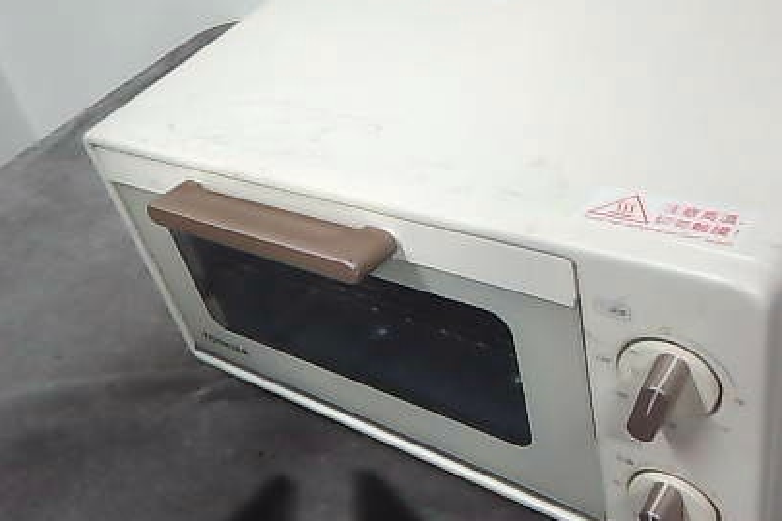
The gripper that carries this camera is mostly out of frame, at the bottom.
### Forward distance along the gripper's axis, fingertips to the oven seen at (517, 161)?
~0.238 meters

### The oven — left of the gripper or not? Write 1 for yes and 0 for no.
0

